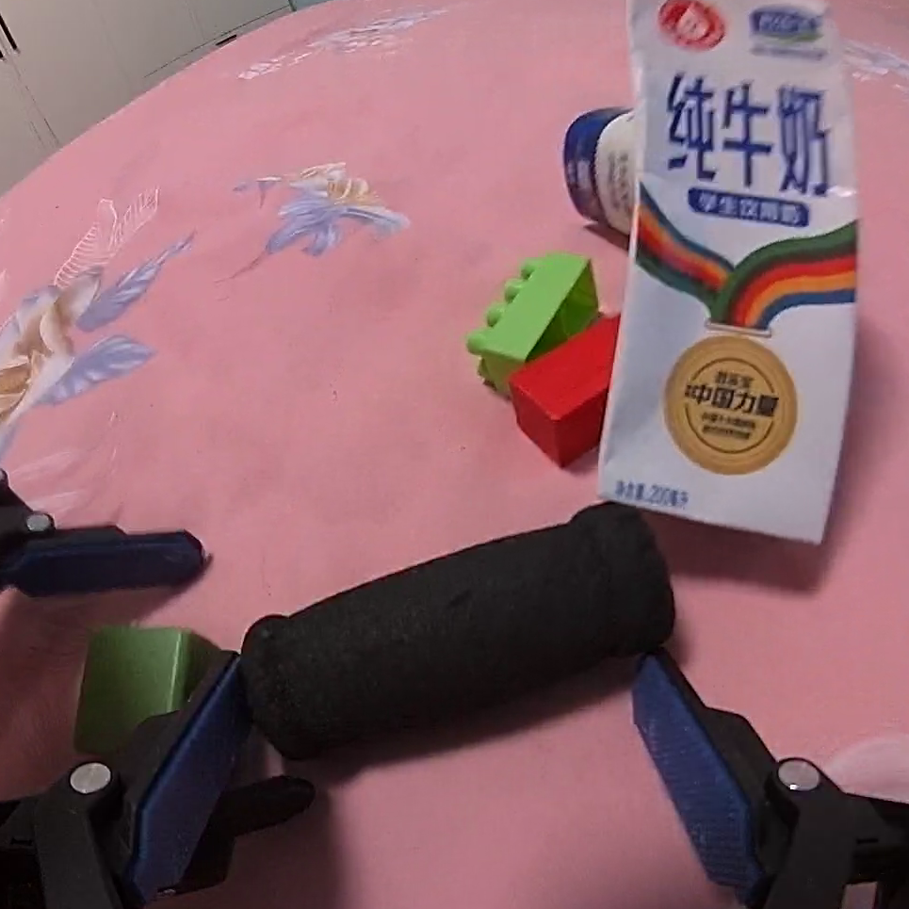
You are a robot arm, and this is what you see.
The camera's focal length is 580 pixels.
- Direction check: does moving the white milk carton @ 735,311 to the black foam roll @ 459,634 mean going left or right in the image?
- left
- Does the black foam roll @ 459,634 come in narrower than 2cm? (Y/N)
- N
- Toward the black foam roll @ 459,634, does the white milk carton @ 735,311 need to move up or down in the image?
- down
